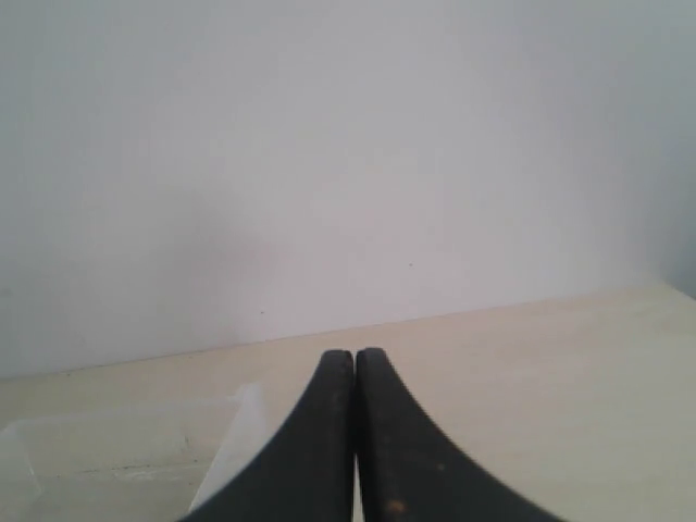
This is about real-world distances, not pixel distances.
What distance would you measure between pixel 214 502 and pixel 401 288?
649 millimetres

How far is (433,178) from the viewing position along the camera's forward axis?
2.148ft

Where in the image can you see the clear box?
(120, 440)

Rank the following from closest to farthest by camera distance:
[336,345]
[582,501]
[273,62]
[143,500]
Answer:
[582,501]
[143,500]
[273,62]
[336,345]

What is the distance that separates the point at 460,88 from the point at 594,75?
15.1 centimetres

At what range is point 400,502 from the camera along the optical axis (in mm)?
64

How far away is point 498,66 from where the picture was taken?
1.997ft

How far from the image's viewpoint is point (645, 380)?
525 mm

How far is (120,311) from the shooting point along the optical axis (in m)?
0.717

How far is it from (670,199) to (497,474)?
435 mm

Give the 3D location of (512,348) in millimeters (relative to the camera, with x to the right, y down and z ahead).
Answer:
(191, 125, 617)

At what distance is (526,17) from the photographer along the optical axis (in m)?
0.591

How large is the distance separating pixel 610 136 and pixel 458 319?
0.288 meters

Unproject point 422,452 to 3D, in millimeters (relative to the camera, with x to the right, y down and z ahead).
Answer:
(11, 30, 76)

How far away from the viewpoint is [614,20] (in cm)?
59.2

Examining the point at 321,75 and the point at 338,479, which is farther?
the point at 321,75

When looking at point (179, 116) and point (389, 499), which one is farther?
point (179, 116)

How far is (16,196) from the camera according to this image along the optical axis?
2.156 ft
